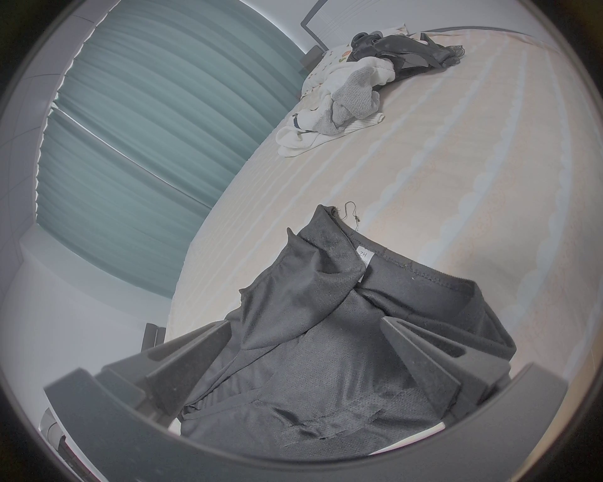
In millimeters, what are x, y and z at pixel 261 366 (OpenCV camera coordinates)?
(-46, 146, 158)

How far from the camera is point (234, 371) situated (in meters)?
0.182

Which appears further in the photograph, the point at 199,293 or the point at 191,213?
the point at 191,213

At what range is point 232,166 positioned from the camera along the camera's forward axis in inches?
53.39

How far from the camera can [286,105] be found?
1.185 meters

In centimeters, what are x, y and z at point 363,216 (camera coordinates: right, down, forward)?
(6.9, -2.7, 17.1)

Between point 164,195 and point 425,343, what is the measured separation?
188.0 centimetres

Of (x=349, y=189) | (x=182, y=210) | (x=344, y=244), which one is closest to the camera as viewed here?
(x=344, y=244)

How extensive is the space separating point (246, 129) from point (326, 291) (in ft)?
5.101

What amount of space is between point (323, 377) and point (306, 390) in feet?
0.071

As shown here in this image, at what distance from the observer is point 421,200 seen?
0.129 metres

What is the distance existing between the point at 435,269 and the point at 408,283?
2.3 centimetres

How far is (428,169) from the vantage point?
0.439 ft

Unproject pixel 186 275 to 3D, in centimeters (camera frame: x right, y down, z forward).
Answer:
(-66.3, 19.5, 81.0)

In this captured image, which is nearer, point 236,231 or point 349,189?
point 349,189

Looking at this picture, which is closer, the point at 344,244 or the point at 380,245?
the point at 380,245

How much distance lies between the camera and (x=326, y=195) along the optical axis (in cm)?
23.4

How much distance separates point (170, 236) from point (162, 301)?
1.102 meters

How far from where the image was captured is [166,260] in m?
1.615

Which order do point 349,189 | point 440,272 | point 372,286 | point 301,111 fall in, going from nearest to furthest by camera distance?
point 440,272 → point 372,286 → point 349,189 → point 301,111

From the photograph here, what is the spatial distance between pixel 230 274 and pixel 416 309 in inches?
14.03

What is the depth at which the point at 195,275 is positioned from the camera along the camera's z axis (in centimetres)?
61.2

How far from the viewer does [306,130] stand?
1.131 feet
